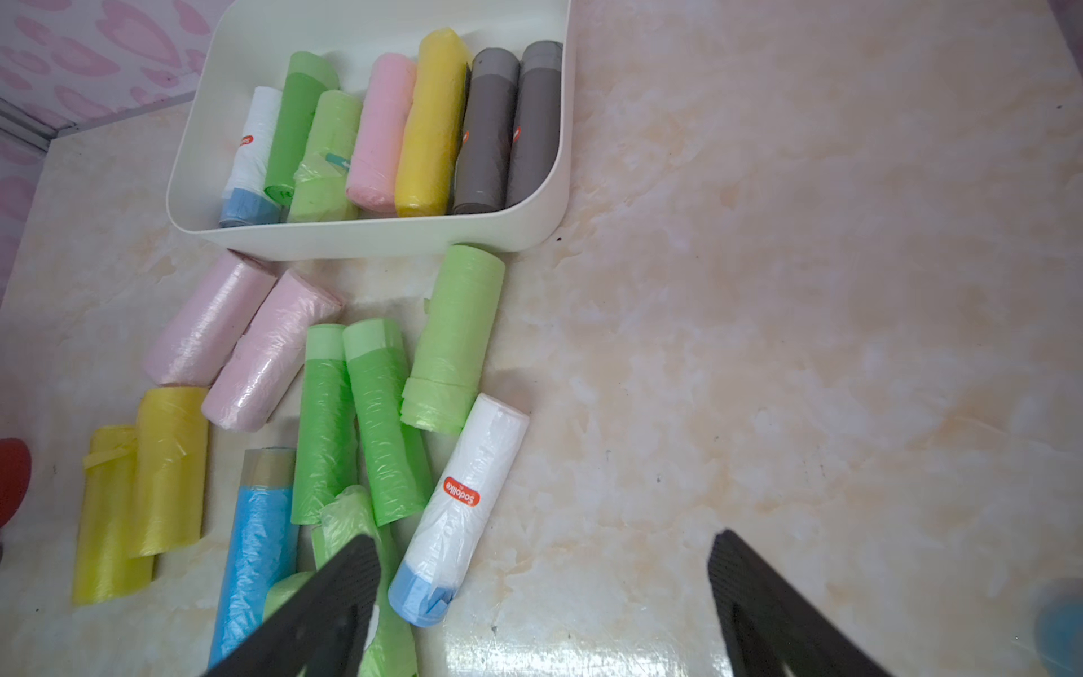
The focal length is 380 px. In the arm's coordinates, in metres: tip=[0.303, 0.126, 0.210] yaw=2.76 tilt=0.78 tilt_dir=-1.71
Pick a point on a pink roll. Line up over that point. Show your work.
Pink roll: pixel (261, 368)
Where the gripper would land: (600, 495)
Offset right in the picture ≈ -0.274 m
Offset up in the picture ≈ 0.089 m
Picture right, in the arm's axes = (cos(yaw), sin(yaw)) = (cos(2.76), sin(2.76)) = (-0.928, 0.372)
Picture up, in the arm's axes = (-sin(yaw), cos(yaw)) = (-0.372, -0.928)
Move = offset right * picture right + offset up * picture up = -0.274 * (-0.928, 0.372) + 0.089 * (-0.372, -0.928) = (0.221, -0.185) m
Goal = tip + move = (0.303, 0.126) + (0.221, -0.185) = (0.524, -0.059) m
Length of the move = sqrt(0.221^2 + (-0.185)^2) = 0.288 m
Lined up already (within 0.02 m)? 0.288 >= 0.02, so no
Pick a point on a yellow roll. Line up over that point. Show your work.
Yellow roll: pixel (434, 123)
Where the gripper would land: (600, 495)
Offset right in the picture ≈ -0.125 m
Offset up in the picture ≈ 0.280 m
Picture right, in the arm's axes = (cos(yaw), sin(yaw)) = (cos(2.76), sin(2.76)) = (-0.928, 0.372)
Picture up, in the arm's axes = (-sin(yaw), cos(yaw)) = (-0.372, -0.928)
Move = offset right * picture right + offset up * picture up = -0.125 * (-0.928, 0.372) + 0.280 * (-0.372, -0.928) = (0.012, -0.306) m
Goal = tip + move = (0.303, 0.126) + (0.012, -0.306) = (0.315, -0.180) m
Length of the move = sqrt(0.012^2 + (-0.306)^2) = 0.306 m
Lined up already (within 0.02 m)? 0.306 >= 0.02, so no
